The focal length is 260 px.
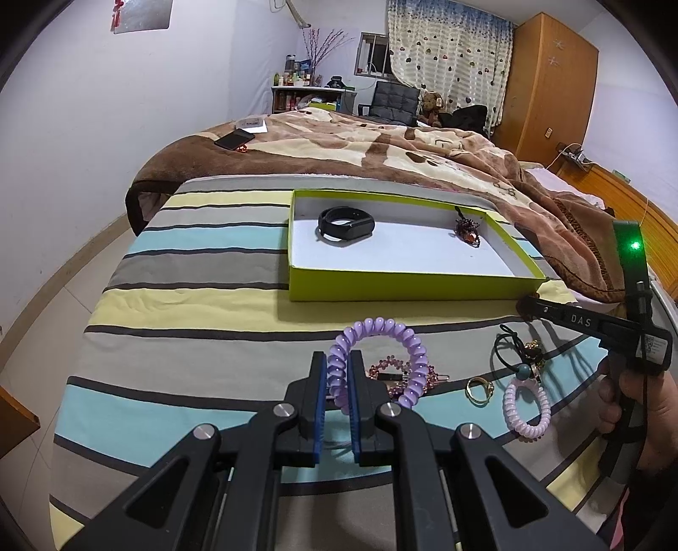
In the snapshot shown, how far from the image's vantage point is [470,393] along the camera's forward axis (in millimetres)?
156

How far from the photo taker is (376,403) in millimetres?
79

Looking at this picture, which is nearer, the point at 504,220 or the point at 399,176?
the point at 504,220

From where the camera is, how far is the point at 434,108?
6.072ft

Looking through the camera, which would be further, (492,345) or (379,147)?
(379,147)

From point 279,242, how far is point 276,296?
0.08 meters

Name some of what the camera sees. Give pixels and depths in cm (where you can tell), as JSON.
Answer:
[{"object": "purple spiral hair tie", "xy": [377, 365]}, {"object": "gold ring", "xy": [479, 388]}, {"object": "tray", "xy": [407, 286], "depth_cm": 20.7}, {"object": "dark beaded bracelet", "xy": [467, 225]}, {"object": "phone", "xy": [234, 139], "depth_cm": 70.9}, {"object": "black wristband", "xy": [345, 223]}]

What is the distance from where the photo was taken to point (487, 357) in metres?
0.18

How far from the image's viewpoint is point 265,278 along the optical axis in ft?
0.72

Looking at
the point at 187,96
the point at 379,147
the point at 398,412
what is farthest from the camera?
the point at 187,96

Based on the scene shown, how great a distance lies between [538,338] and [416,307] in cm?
14.3

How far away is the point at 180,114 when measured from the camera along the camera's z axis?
1132 millimetres

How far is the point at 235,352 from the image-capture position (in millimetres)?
164

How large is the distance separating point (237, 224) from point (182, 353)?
0.564 feet

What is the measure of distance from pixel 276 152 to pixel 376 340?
0.71 meters

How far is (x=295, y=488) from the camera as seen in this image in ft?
0.35

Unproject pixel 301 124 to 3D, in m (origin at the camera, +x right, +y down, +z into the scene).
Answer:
(-0.146, -0.725, 0.964)

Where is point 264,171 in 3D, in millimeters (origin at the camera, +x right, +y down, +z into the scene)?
(-173, -295, 577)
